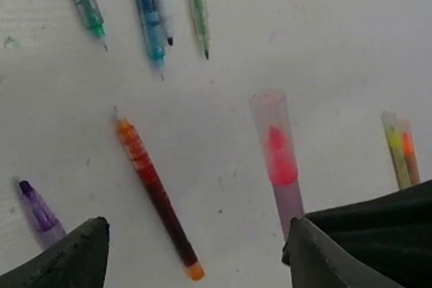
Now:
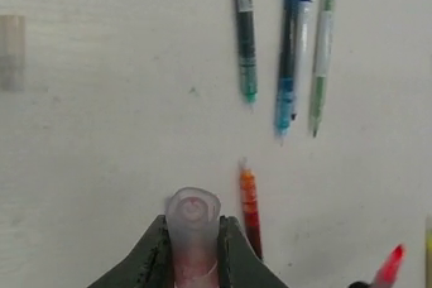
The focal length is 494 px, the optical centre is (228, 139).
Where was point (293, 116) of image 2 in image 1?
[170, 41]
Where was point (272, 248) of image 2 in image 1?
[188, 200]
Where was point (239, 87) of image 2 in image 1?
[78, 21]
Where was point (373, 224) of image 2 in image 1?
[316, 139]
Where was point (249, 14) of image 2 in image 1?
out of view
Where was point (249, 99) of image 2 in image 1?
[96, 33]
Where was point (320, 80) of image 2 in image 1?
out of view
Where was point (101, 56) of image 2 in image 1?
out of view
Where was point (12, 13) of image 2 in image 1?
out of view
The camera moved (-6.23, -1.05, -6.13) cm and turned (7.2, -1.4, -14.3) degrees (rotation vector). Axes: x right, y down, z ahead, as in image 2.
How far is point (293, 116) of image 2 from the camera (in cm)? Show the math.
Same point in image 1: (170, 41)
Lens distortion: small
Corrected for the turn = (170, 41) rotated by (-7.2, 1.4, 14.3) degrees = (201, 94)
Parallax in x = 201 − 293 = -92 px
Pixels from centre = 201 − 228 = -27 px
Depth = (focal length × move right − pixels from centre × move ahead) / parallax = (494 × (-6.23) − (-27) × (-6.13)) / (-92) = (-3077.62 − 165.51) / (-92) = -3243.13 / (-92) = 35.3 cm
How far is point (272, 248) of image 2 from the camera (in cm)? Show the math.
Same point in image 1: (188, 200)
Lens distortion: small
Corrected for the turn = (188, 200) rotated by (-7.2, 1.4, 14.3) degrees = (177, 253)
Parallax in x = 177 − 272 = -95 px
Pixels from centre = 177 − 228 = -51 px
Depth = (focal length × move right − pixels from centre × move ahead) / parallax = (494 × (-6.23) − (-51) × (-6.13)) / (-95) = (-3077.62 − 312.63) / (-95) = -3390.25 / (-95) = 35.7 cm
